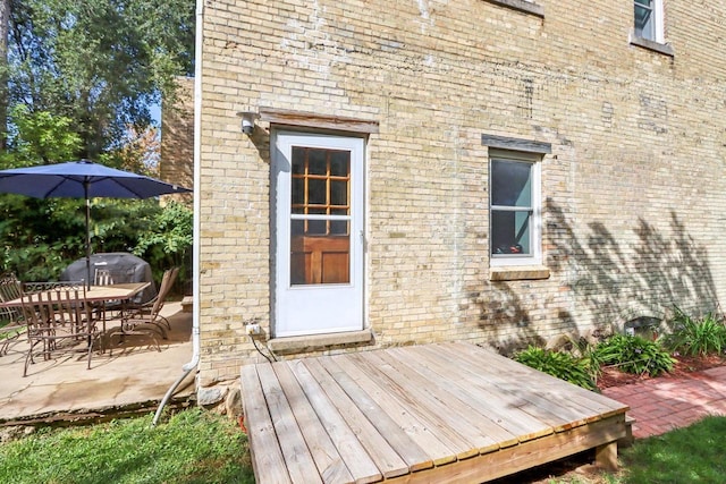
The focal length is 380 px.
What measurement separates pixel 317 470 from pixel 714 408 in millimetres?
4533

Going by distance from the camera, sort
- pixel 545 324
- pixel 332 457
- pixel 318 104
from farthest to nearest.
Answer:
pixel 545 324, pixel 318 104, pixel 332 457

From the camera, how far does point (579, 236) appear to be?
576cm

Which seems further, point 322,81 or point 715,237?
point 715,237

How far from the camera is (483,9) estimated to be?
203 inches

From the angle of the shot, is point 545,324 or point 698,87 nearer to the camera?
point 545,324

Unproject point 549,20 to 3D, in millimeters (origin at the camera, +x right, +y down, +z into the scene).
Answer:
(2711, -3214, 5586)

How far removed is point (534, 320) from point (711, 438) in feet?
7.19

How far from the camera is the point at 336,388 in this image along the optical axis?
3424mm

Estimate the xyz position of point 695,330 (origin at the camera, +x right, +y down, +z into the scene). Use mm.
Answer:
(5375, 1428, 6207)

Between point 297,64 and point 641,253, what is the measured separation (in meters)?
6.13

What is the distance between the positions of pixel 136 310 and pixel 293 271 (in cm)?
334

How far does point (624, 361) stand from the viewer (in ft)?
17.5

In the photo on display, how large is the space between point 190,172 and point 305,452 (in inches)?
500

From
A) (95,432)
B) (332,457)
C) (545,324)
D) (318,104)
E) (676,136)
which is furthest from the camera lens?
(676,136)

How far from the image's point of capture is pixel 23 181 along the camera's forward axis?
5258 mm

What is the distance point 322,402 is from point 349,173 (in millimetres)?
2552

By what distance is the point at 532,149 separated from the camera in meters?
5.40

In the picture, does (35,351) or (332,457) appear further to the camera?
(35,351)

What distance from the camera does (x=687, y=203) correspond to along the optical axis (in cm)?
689

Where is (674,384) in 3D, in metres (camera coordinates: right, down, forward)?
(3.93, 1.80, 4.86)

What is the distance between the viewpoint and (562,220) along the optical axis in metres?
5.62

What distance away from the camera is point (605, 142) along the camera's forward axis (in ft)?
19.6
